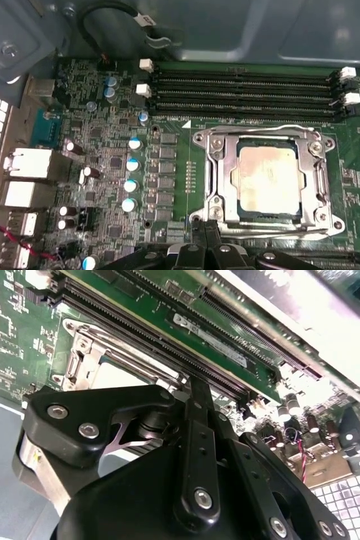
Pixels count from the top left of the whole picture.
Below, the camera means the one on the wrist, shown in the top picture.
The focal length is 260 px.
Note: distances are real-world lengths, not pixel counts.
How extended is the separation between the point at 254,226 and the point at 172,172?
0.064m

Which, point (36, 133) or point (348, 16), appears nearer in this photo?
point (348, 16)

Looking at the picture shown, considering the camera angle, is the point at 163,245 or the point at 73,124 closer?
the point at 163,245

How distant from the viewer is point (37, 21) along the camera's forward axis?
13.4 centimetres

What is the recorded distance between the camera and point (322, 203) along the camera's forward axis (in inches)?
6.60

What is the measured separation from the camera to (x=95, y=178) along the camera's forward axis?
0.592 feet

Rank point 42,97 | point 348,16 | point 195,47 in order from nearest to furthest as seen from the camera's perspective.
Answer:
1. point 348,16
2. point 42,97
3. point 195,47

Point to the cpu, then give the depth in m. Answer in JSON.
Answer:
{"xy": [267, 177], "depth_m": 0.169}

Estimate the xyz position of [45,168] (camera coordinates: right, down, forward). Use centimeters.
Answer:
(-8.0, 2.0, 15.4)

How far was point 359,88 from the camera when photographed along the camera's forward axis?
19.4 cm

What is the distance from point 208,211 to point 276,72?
0.387 feet

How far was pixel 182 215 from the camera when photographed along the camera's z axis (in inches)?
6.76

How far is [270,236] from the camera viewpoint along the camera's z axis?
165 millimetres

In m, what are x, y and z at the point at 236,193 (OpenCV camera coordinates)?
(0.037, 0.039, 0.168)

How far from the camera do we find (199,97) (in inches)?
7.52

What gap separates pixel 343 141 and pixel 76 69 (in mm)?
210

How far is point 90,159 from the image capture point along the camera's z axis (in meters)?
0.183

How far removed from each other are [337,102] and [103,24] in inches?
6.75
